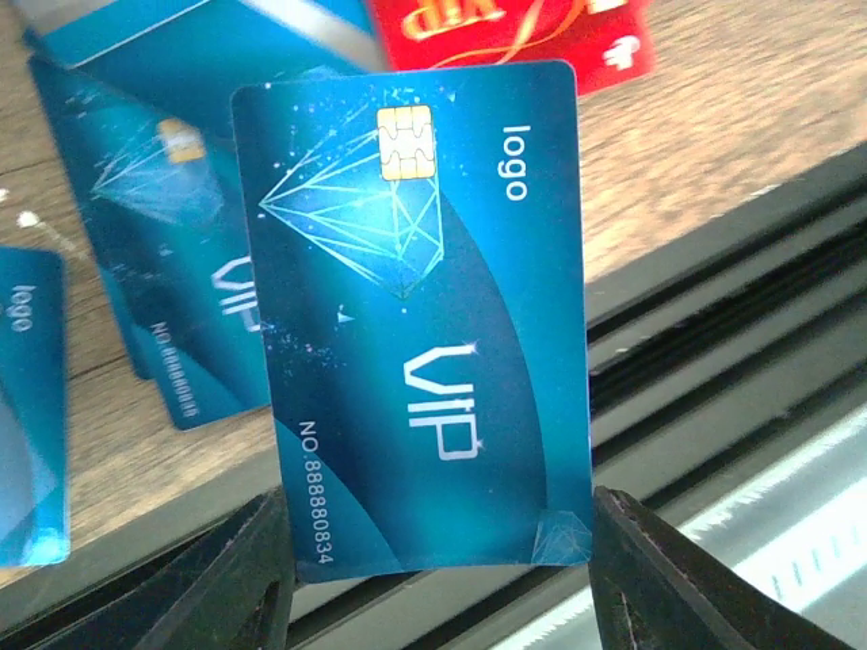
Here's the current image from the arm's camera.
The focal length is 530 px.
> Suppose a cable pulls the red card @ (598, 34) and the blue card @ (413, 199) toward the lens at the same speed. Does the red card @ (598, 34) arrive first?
No
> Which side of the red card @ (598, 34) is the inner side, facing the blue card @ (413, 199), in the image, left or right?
Left
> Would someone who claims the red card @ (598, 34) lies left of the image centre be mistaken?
Yes
